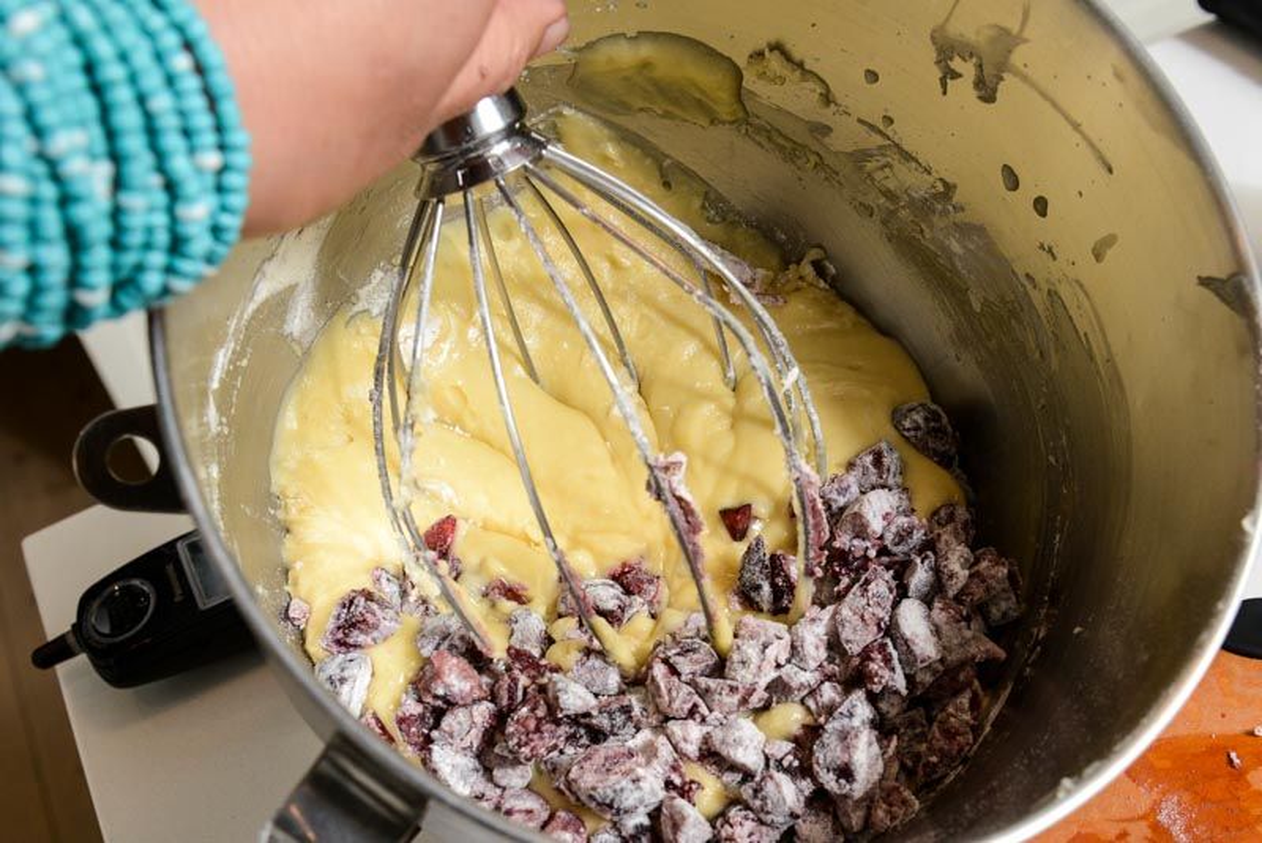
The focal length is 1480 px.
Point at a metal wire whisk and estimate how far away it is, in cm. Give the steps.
Location: (533, 177)
Edge pixels: (425, 144), (799, 603)
Size in the image = sqrt((799 - 425)**2 + (603 - 144)**2) = 592 px
Actual size ~ 15.0 cm
Distance = focal length * actual size / size in the image = 1480 * 15.0 / 592 = 37.5 cm
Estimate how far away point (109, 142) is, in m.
0.249
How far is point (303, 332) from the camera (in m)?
0.438
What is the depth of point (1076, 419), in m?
0.399
